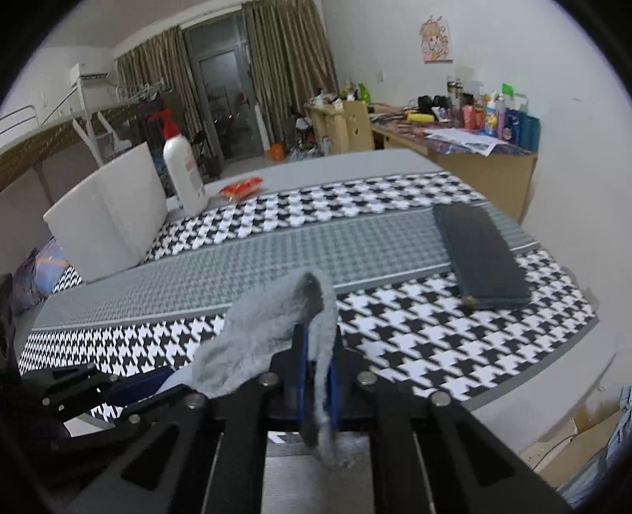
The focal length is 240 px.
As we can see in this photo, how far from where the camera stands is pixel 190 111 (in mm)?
2740

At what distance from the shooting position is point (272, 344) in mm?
123

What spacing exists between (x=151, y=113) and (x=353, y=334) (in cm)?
326.1

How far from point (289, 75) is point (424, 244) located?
3813 millimetres

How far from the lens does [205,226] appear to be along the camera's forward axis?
346mm

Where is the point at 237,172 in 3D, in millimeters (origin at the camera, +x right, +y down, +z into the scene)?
(-1124, -1384, 3123)

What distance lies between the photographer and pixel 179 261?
0.936 ft

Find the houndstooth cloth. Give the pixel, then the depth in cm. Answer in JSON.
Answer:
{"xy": [394, 316], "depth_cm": 18.1}

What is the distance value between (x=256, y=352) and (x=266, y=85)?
3845 millimetres

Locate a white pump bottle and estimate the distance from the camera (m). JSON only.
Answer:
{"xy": [184, 174], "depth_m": 0.335}

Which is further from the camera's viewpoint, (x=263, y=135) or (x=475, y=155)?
(x=263, y=135)

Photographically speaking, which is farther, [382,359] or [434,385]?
[382,359]

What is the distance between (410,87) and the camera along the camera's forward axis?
4.177 ft

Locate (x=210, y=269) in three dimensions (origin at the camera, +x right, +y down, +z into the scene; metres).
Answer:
(-0.122, -0.001, 0.262)

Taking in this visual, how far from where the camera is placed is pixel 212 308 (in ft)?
0.705

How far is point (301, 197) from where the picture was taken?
0.361 meters

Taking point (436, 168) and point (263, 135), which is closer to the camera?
point (436, 168)

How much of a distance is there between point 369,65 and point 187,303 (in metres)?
2.585

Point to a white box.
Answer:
[107, 222]

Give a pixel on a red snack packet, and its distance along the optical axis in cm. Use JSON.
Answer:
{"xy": [241, 187], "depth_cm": 38.1}

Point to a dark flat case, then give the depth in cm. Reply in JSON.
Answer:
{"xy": [479, 257], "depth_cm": 19.4}

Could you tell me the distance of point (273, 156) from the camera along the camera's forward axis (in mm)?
3123
